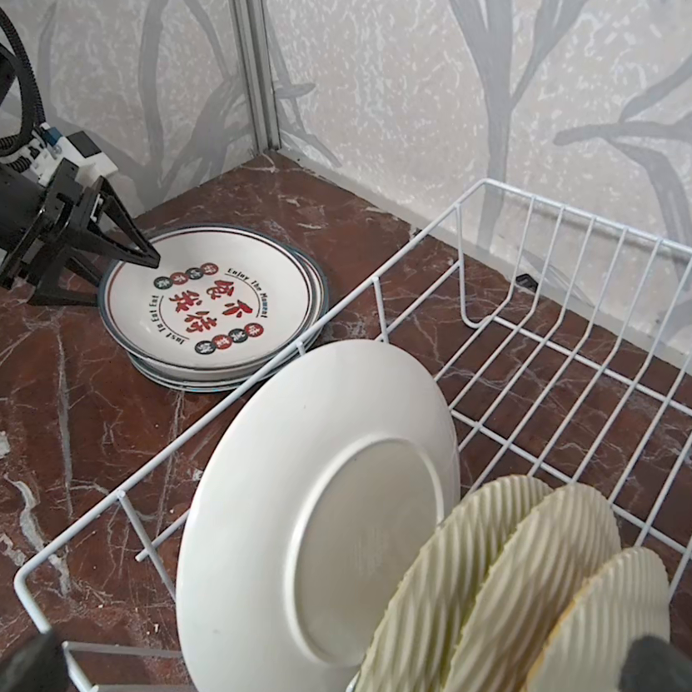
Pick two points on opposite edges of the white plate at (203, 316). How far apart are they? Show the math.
Real span ≈ 18.9 cm
Edges: (131, 353), (284, 246)
Span in the image = √((284 - 131)² + (353 - 246)²) = 187 px
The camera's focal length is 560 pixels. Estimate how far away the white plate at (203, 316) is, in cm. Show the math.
Depth = focal length × real span / span in the image = 560 × 18.9 / 187 = 56.6 cm
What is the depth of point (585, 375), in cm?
49.1
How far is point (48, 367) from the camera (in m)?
0.55
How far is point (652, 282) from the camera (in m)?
0.52
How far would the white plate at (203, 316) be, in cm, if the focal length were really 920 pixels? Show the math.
Depth = focal length × real span / span in the image = 920 × 18.9 / 187 = 93.0 cm
